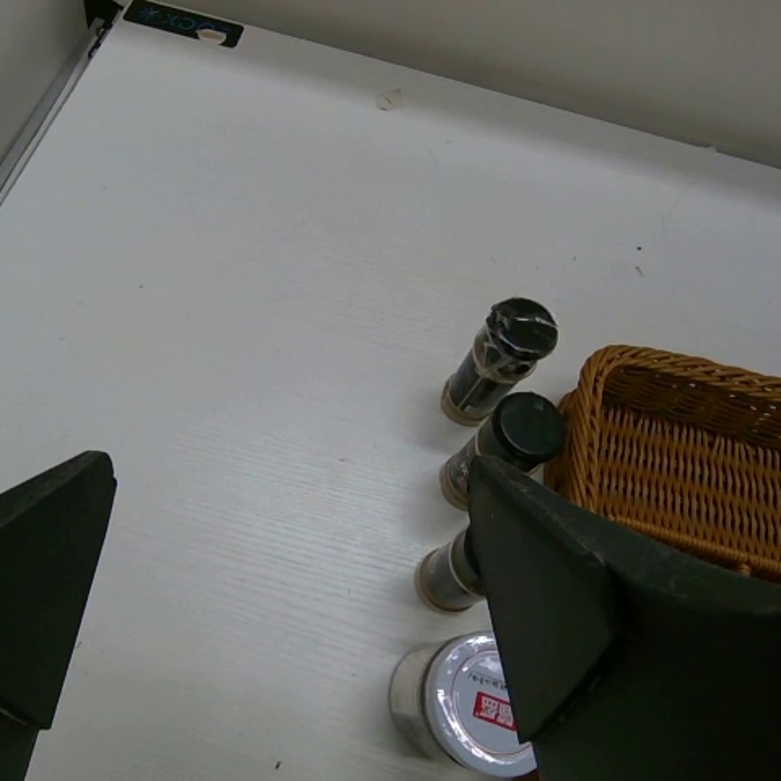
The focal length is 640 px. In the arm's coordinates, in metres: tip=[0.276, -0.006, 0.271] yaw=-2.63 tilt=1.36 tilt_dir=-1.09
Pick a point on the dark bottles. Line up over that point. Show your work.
Dark bottles: pixel (501, 350)
Spot straight below the gripper: (243, 622)
Error right in the image ≈ 0.136 m
Error up in the image ≈ 0.138 m
Image right, in the arm's axes = (cos(yaw), sin(yaw)) = (cos(-2.63), sin(-2.63)) = (-0.872, -0.490)
Image up, in the arm's axes = (-sin(yaw), cos(yaw)) = (0.490, -0.872)
Move = error right × image right + error up × image up = 0.136 × (-0.872, -0.490) + 0.138 × (0.490, -0.872) = (-0.051, -0.187) m
Target = tip + move = (0.276, -0.006) + (-0.051, -0.187) = (0.225, -0.193) m
Length of the move = √((-0.051)² + (-0.187)²) = 0.194 m
Lined up before moving (within 0.02 m)? 0.194 ≥ 0.02, so no
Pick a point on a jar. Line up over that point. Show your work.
Jar: pixel (469, 708)
Spot straight below the gripper: (243, 622)
Error right in the image ≈ 0.098 m
Error up in the image ≈ -0.047 m
Image right, in the arm's axes = (cos(yaw), sin(yaw)) = (cos(-2.63), sin(-2.63)) = (-0.872, -0.490)
Image up, in the arm's axes = (-sin(yaw), cos(yaw)) = (0.490, -0.872)
Move = error right × image right + error up × image up = 0.098 × (-0.872, -0.490) + (-0.047) × (0.490, -0.872) = (-0.108, -0.007) m
Target = tip + move = (0.276, -0.006) + (-0.108, -0.007) = (0.168, -0.013) m
Length of the move = √((-0.108)² + (-0.007)²) = 0.108 m
Lined up before moving (within 0.02 m)? 0.108 ≥ 0.02, so no
